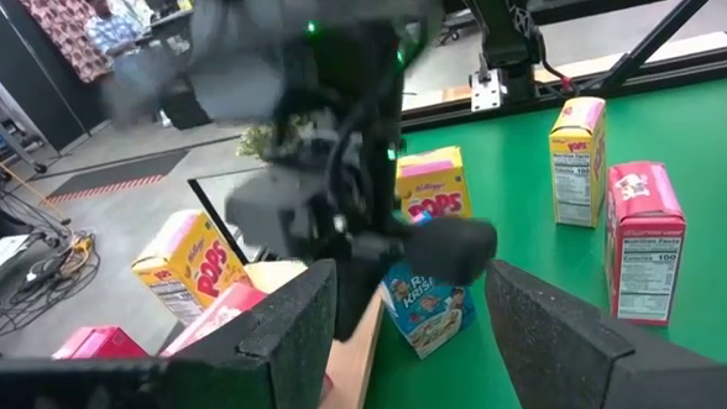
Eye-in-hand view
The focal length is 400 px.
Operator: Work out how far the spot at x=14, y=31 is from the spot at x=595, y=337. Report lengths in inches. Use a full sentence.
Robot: In the real scene, the spot at x=14, y=31 and the spot at x=595, y=337 are separated by 238.6 inches, point to point.
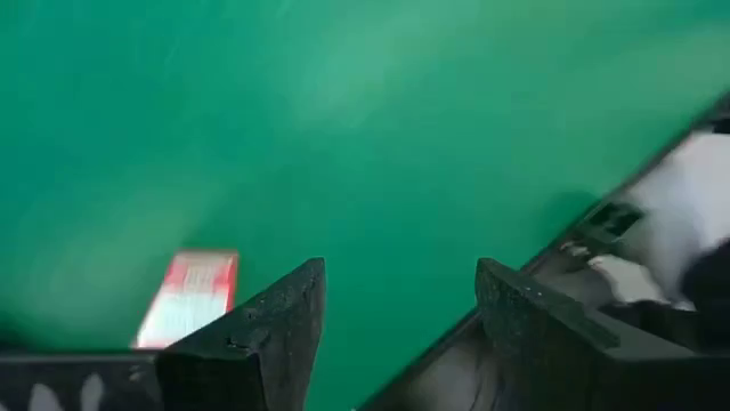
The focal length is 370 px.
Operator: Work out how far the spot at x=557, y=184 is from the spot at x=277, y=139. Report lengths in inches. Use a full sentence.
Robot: In the real scene, the spot at x=557, y=184 and the spot at x=277, y=139 are separated by 11.1 inches, point to point.
